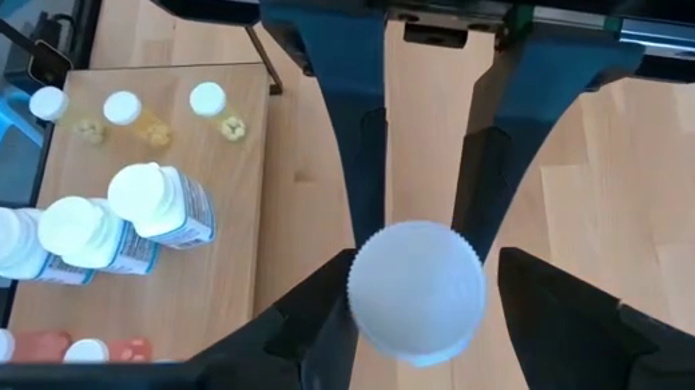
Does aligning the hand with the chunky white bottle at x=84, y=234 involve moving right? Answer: No.
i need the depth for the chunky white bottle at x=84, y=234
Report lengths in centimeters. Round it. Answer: About 29 cm.
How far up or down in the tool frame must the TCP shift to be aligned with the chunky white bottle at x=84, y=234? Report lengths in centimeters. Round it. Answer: Down by 7 cm.
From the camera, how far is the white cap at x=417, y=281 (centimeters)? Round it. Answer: About 9 cm.
